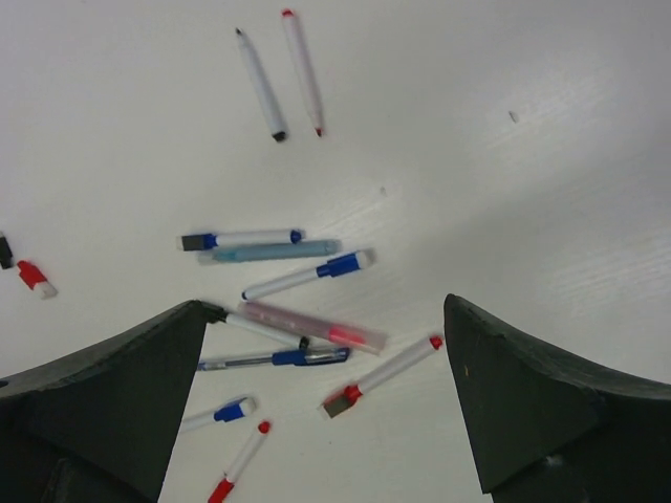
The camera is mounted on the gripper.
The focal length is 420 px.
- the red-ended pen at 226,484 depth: 36.2 centimetres
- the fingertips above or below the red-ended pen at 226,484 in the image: above
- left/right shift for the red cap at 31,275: left 30.4 centimetres
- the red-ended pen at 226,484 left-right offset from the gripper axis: left 9.2 centimetres
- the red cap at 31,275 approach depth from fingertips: 17.1 centimetres
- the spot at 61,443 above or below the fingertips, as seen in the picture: below
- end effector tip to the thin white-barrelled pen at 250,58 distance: 22.8 centimetres
